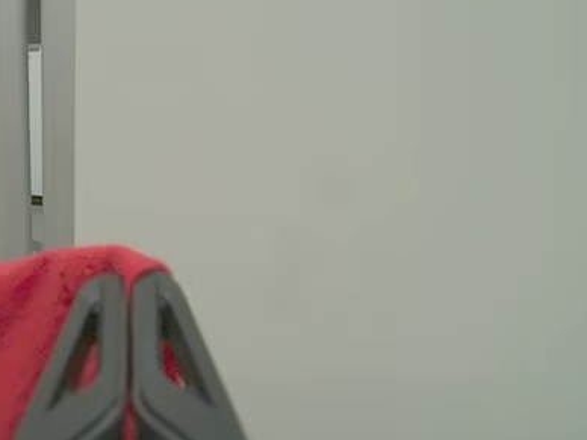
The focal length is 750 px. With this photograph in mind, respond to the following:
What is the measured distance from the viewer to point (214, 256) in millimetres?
620

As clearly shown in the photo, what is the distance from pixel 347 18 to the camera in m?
0.573

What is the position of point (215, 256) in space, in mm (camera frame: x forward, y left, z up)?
(620, 64, -30)

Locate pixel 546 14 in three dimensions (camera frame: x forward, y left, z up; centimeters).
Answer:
(56.5, -16.7, 13.9)

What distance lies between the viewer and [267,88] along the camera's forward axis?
58.7 cm

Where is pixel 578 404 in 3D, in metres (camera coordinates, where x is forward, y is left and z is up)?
(0.625, -0.209, -0.140)

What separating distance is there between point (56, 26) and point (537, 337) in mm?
444

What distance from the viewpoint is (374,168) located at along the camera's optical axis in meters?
0.596

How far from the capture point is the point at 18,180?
61.7cm

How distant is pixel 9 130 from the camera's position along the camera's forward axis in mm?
608

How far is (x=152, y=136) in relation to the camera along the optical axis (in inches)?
23.68

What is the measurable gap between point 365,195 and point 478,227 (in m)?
0.083

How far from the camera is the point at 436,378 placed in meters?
0.629

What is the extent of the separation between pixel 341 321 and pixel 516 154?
0.177 meters

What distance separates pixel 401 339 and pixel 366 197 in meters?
0.117

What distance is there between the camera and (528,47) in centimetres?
57.0

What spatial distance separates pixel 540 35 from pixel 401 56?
9.0 centimetres

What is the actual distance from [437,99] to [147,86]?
216 millimetres
